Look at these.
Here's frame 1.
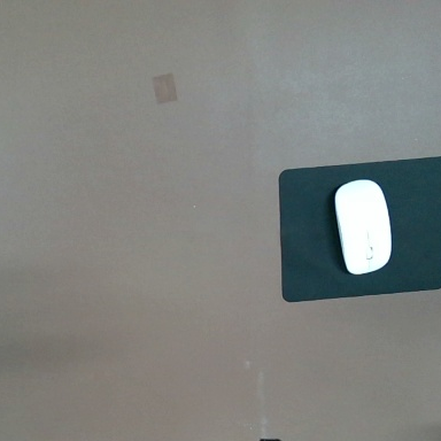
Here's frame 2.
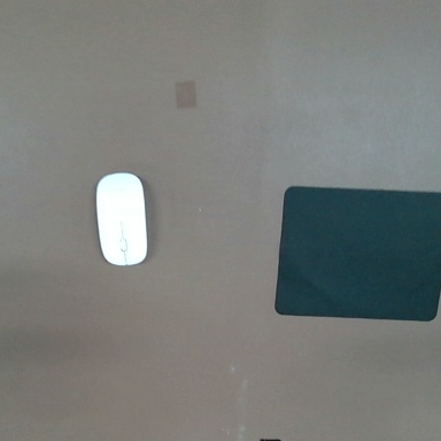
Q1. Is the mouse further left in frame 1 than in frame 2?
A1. no

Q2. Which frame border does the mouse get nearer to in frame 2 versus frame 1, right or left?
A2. left

